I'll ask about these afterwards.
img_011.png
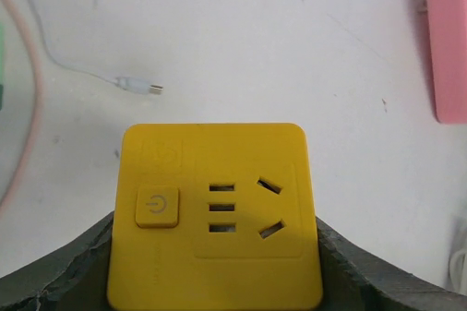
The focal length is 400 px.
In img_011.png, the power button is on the left.
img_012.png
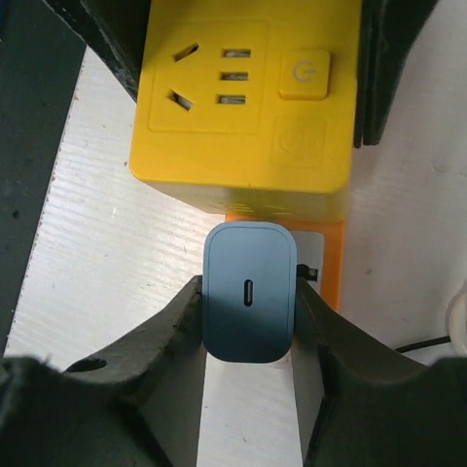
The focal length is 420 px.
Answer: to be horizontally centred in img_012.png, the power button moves left.
